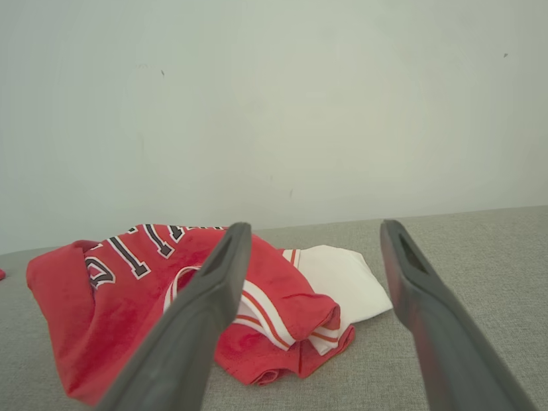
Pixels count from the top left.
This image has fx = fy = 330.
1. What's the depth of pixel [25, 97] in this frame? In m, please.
Its depth is about 0.686 m.
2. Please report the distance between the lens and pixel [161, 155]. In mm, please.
658 mm or so.
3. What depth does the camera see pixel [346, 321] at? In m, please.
It's roughly 0.241 m from the lens.
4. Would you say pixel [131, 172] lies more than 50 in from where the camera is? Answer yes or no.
No
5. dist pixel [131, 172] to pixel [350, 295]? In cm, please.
Around 55.9 cm.
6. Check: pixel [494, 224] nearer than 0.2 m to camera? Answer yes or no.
No
